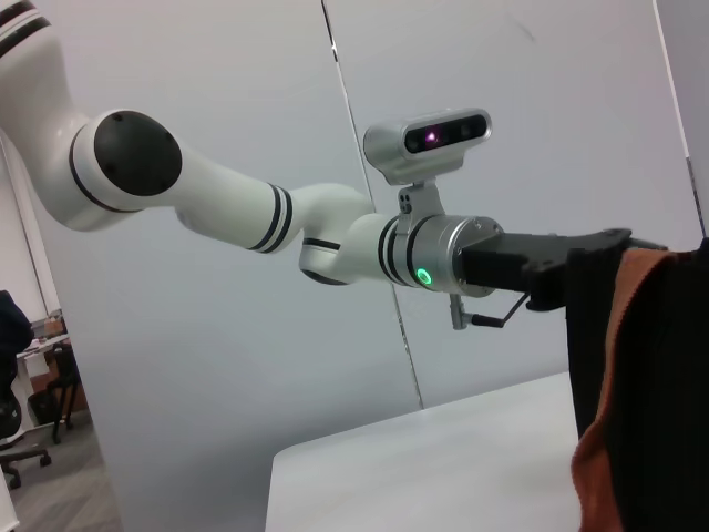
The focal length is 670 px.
[INFO] point (178, 133) camera depth: 82 centimeters
[INFO] point (342, 216) compared to the orange-brown strap near (596, 479), nearer: The orange-brown strap near (596, 479)
[INFO] sensor-to-point (309, 355) distance: 84 centimeters
[INFO] direct distance point (516, 106)–the orange-brown strap near (596, 479): 58 centimeters
[INFO] point (670, 103) camera range: 86 centimeters
[INFO] point (540, 91) distance to camera: 84 centimeters
[INFO] point (100, 507)/point (516, 106) farther from lens: Point (100, 507)
